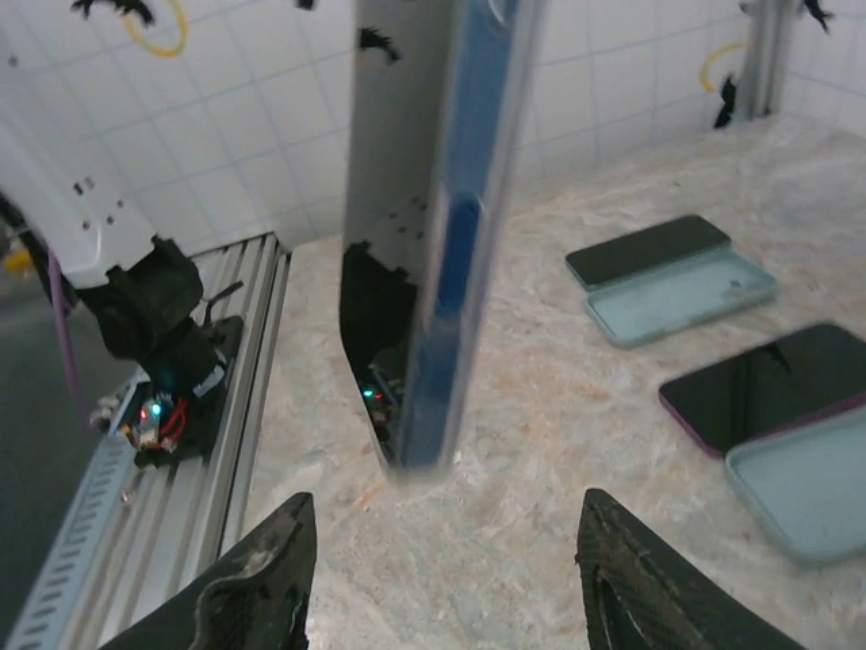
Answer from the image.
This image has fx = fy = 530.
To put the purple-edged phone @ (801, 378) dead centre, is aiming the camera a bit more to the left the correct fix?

no

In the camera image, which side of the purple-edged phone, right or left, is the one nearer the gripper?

left

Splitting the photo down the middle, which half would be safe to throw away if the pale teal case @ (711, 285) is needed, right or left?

left

